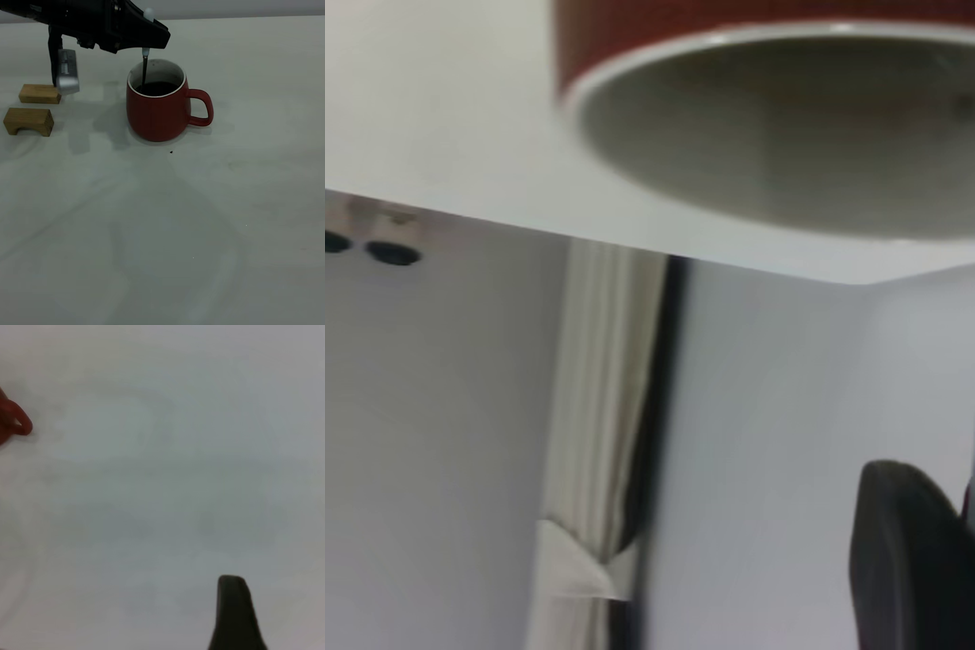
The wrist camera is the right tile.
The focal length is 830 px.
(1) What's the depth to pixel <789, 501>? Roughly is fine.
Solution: ~3 feet
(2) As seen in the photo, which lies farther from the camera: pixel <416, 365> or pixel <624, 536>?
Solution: Pixel <416, 365>
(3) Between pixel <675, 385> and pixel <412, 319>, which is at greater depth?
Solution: Pixel <412, 319>
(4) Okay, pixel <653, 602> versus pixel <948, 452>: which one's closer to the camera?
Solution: Pixel <948, 452>
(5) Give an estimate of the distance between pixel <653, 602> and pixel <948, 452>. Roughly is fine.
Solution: ~2 feet
